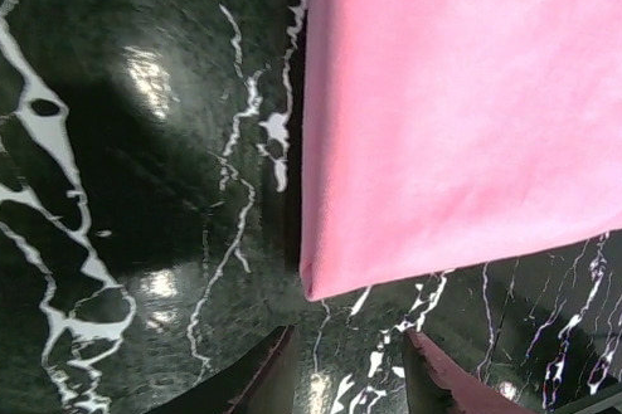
What's the left-right separation from the fingertips to the pink cloth located at x=495, y=116? 5.6 cm right.
How much does the wrist need to advance for the fingertips to be even with the pink cloth located at x=495, y=116? 9.1 cm.
